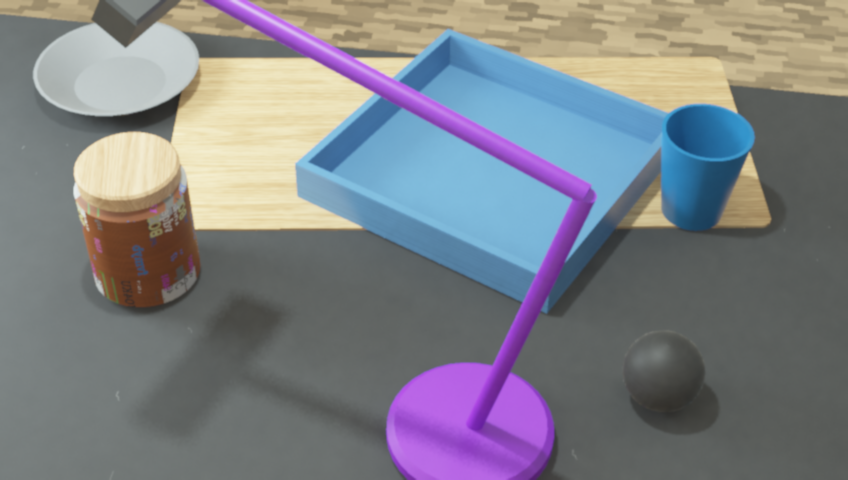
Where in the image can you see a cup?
(697, 178)

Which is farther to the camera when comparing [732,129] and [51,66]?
[51,66]

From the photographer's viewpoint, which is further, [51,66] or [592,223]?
[51,66]

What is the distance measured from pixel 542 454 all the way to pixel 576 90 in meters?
0.39

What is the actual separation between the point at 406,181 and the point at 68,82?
33.5 centimetres

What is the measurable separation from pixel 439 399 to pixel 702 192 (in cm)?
27.7

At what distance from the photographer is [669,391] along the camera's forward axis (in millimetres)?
858

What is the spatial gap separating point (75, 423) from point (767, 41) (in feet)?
6.81

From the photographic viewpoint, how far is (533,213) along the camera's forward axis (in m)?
1.03

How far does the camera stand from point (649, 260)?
3.294 ft

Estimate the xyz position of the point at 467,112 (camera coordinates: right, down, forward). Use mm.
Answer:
(39, -113, 1129)

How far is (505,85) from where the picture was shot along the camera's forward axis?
1.16 meters

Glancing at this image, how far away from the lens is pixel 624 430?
882 millimetres

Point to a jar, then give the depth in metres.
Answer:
(137,219), 0.895 metres

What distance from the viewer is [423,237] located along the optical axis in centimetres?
98.8

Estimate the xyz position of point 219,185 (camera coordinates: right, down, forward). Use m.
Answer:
(-0.171, -0.045, 1.059)

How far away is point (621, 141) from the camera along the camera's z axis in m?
1.10

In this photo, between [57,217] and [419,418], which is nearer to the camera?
[419,418]

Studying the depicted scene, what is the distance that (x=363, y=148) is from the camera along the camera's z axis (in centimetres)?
109.1
